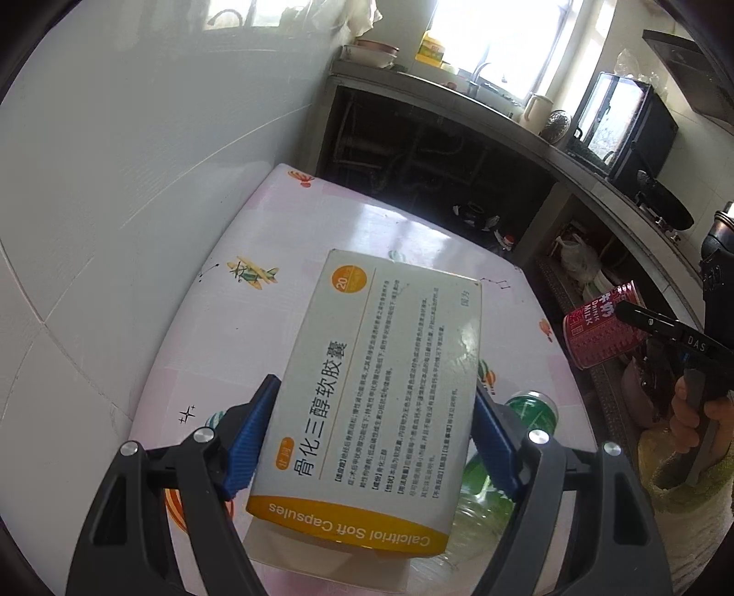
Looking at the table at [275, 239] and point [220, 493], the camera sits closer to point [220, 493].
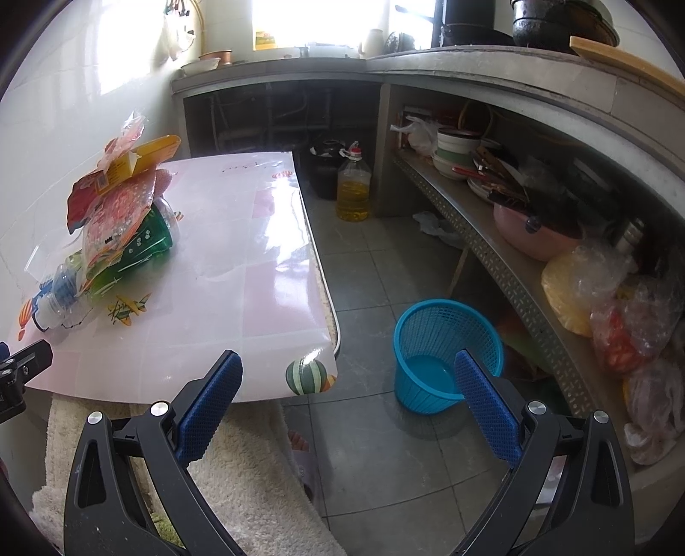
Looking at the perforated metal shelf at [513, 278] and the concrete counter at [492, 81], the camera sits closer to the concrete counter.
